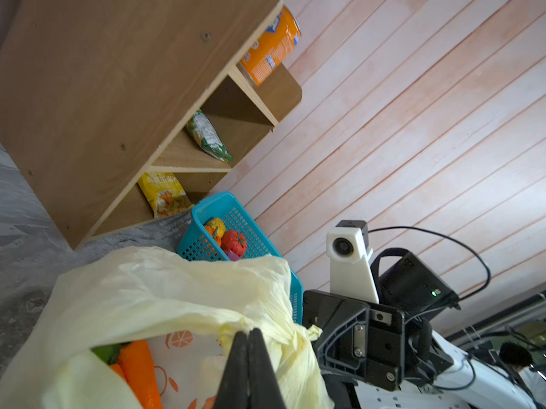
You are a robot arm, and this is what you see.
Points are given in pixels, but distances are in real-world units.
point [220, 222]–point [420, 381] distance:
479 millimetres
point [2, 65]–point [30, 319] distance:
329 millimetres
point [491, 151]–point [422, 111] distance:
179 millimetres
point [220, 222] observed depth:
613 millimetres
